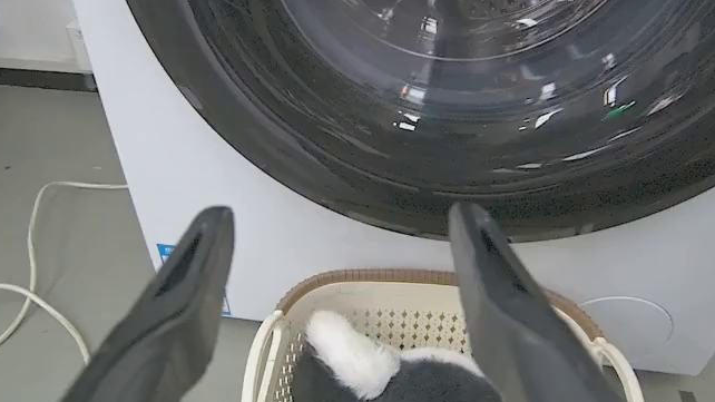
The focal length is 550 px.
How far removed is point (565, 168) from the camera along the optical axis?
0.396 meters

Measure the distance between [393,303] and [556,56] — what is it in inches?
10.93

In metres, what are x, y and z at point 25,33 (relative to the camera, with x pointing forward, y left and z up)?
(1.099, 0.686, 0.344)

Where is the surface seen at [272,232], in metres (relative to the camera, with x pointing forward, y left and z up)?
(0.541, 0.085, -0.032)

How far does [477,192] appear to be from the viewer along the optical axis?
0.415m

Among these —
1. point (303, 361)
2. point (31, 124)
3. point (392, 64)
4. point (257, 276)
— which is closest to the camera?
point (392, 64)

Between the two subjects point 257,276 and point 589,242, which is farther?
point 257,276

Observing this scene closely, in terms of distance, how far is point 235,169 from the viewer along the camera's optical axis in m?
0.497

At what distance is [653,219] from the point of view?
1.512 feet

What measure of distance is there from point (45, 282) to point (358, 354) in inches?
19.50

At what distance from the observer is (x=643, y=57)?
380 mm

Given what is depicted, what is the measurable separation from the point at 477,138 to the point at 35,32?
3.469 ft

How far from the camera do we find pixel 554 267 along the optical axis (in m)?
0.511

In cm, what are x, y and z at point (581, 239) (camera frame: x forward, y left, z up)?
(48.7, -20.1, -3.5)

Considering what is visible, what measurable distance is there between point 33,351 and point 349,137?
50.4 centimetres

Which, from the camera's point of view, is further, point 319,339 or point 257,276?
point 257,276

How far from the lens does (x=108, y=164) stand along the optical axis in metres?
0.941

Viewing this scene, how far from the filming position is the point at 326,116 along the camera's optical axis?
0.419 metres

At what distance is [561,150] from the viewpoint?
1.295 ft

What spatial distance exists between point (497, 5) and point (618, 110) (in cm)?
11.9

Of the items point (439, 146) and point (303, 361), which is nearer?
point (439, 146)

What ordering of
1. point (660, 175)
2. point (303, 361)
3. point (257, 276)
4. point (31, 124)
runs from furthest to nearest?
1. point (31, 124)
2. point (257, 276)
3. point (303, 361)
4. point (660, 175)

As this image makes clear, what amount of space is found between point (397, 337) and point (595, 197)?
0.257m
